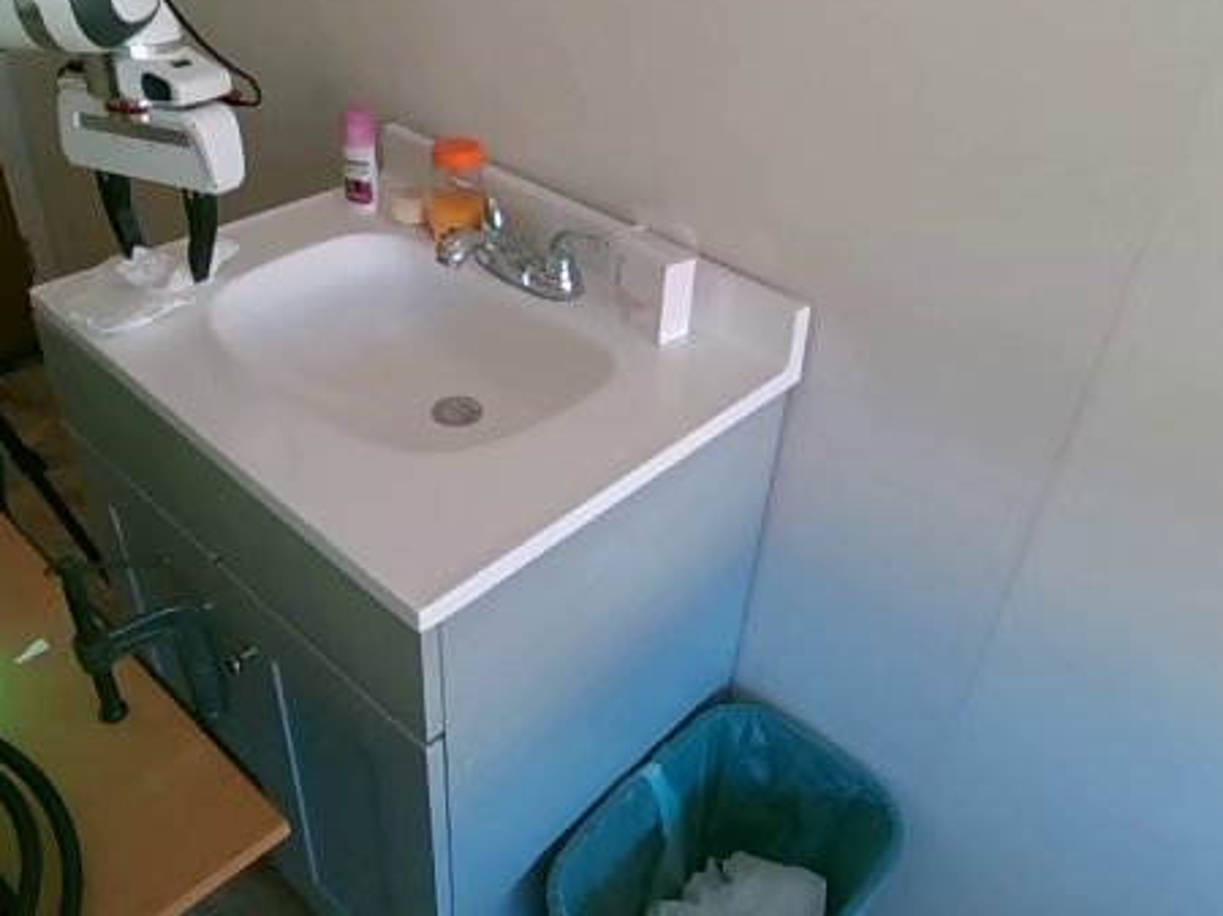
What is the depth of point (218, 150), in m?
0.948
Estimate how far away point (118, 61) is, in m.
0.920
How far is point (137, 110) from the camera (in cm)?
95.4
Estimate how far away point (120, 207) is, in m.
1.039
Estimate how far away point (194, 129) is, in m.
0.931
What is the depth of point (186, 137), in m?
0.952
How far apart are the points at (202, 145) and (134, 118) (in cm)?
8.5
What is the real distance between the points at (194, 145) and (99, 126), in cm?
12.1
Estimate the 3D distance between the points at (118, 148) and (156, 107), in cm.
8.4
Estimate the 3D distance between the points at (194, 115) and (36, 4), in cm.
15.0
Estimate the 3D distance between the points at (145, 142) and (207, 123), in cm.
8.1
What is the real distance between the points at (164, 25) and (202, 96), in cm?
7.2
